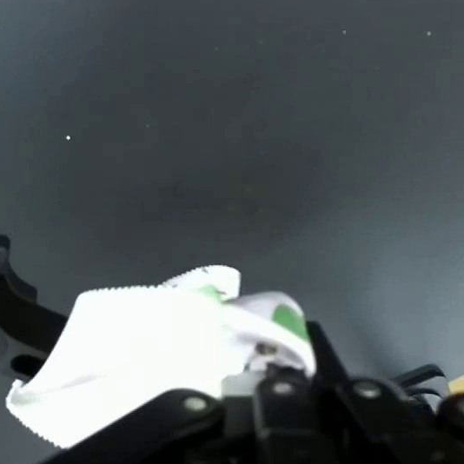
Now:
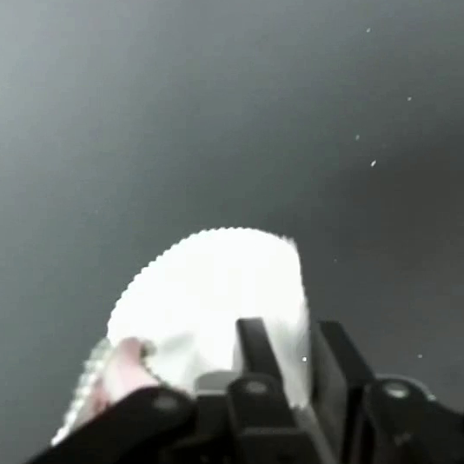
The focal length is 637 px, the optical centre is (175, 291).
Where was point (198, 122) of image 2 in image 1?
out of view
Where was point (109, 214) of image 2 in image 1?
out of view
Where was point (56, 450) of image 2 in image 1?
on the gripper
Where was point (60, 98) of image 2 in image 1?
out of view
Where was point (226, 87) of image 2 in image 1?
out of view
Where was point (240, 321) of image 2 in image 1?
moved
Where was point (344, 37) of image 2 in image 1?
out of view
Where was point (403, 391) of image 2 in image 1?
on the gripper
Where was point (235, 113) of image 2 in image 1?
out of view
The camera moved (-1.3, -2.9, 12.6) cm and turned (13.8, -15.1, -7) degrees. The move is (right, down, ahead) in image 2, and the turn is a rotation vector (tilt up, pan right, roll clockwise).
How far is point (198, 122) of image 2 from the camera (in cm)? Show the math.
Match in image 1: out of view, so can't triangulate
Depth by eye ~ 27.9 cm
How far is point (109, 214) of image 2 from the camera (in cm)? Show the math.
Match in image 1: out of view, so can't triangulate
Depth by eye ~ 30.2 cm
